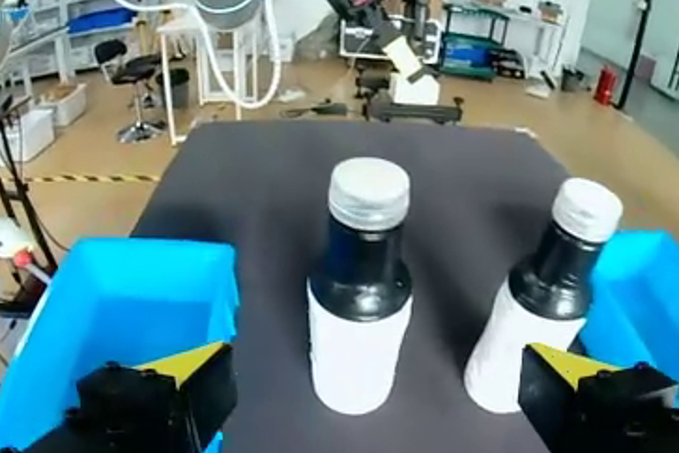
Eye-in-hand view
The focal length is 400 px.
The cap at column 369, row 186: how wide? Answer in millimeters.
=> 38 millimeters
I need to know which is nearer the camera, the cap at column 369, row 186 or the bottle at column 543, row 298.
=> the cap
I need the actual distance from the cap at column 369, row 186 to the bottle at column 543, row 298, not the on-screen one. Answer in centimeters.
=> 13.0 centimeters
